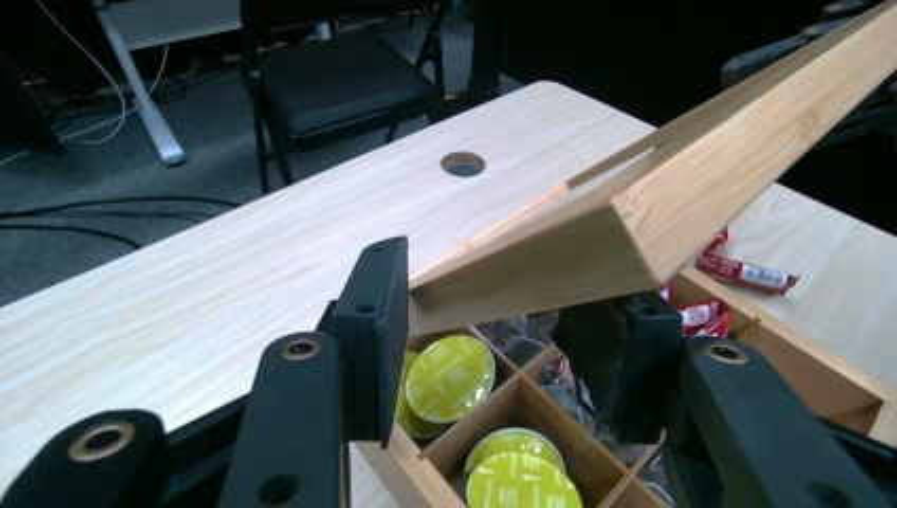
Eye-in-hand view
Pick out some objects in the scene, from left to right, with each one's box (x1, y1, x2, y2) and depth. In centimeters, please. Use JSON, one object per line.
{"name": "black folding chair", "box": [241, 0, 451, 193], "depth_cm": 111.6}
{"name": "wooden compartment box", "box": [360, 269, 897, 508], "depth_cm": 21.0}
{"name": "red candy wrapper", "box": [679, 298, 732, 339], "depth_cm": 28.5}
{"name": "red candy wrapper", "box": [696, 229, 798, 294], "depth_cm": 37.6}

